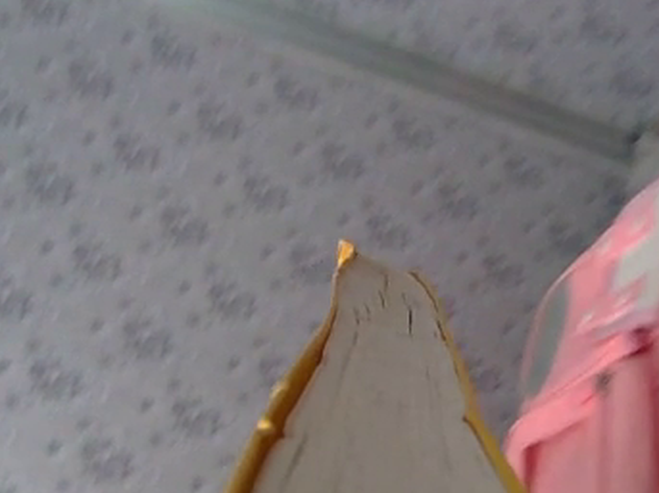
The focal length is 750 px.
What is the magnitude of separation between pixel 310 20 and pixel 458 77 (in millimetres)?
166

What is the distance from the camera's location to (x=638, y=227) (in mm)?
471

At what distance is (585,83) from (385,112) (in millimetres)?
210

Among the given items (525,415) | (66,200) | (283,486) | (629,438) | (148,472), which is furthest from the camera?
(66,200)

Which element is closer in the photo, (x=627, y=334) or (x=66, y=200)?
(x=627, y=334)

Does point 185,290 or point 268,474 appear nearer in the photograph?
point 268,474

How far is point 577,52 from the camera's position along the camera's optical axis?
0.745m

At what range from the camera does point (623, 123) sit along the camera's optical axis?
0.827 m

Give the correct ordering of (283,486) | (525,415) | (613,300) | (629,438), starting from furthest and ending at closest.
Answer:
(525,415), (613,300), (629,438), (283,486)

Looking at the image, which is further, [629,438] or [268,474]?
[629,438]

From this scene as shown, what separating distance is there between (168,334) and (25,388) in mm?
132

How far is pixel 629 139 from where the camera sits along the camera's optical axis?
833 mm

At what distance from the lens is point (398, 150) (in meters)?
0.806

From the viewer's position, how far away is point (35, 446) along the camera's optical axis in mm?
665

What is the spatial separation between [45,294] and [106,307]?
0.182ft

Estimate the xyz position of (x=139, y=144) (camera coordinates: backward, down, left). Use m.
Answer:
(-0.761, -0.097, 0.185)

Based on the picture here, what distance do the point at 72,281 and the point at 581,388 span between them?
0.479 m

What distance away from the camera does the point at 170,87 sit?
2.572 ft

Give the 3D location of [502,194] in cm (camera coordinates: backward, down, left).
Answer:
(-81.1, -5.5, -18.7)

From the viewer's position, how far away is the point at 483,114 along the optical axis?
83.2cm

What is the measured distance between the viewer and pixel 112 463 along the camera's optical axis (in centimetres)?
67.0

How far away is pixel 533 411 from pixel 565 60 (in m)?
0.412

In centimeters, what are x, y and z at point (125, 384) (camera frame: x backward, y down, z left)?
(-69.2, 12.8, 18.6)
